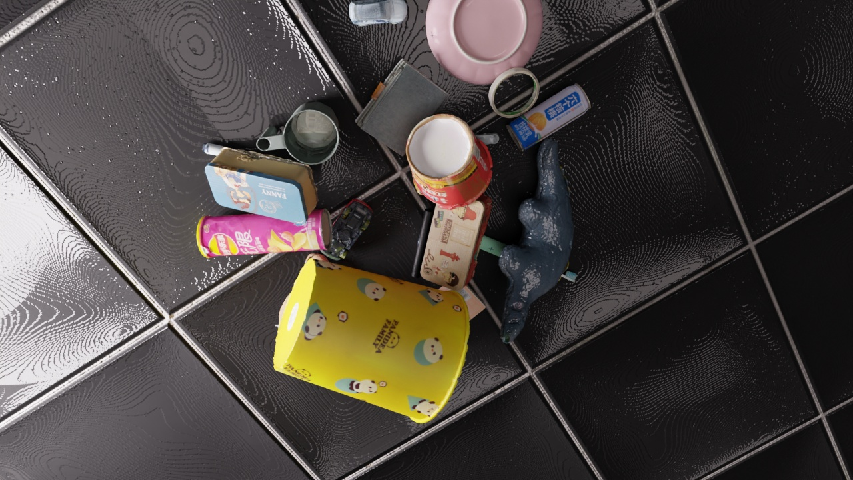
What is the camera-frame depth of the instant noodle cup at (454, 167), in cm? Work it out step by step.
Edges: (448, 114), (448, 209)
Real span parallel to the image plane ≈ 15.2 cm
Span in the image = 209 − 114 = 95 px
Focal length ≈ 610 px
Distance from the camera = focal length × real span / span in the image = 610 × 15.2 / 95 = 97.6 cm
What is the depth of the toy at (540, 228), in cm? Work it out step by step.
Edges: (563, 171), (502, 341)
Real span parallel to the image plane ≈ 31.6 cm
Span in the image = √((563 − 502)² + (341 − 171)²) = 181 px
Distance from the camera = focal length × real span / span in the image = 610 × 31.6 / 181 = 106.5 cm
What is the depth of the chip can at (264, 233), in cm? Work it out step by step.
Edges: (195, 238), (330, 229)
Real span parallel to the image plane ≈ 22.5 cm
Span in the image = √((330 − 195)² + (238 − 229)²) = 135 px
Distance from the camera = focal length × real span / span in the image = 610 × 22.5 / 135 = 101.7 cm
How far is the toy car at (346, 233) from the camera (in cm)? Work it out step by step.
Edges: (366, 203), (326, 256)
Real span parallel to the image plane ≈ 11.5 cm
Span in the image = √((366 − 326)² + (256 − 203)²) = 66 px
Distance from the camera = focal length × real span / span in the image = 610 × 11.5 / 66 = 106.3 cm
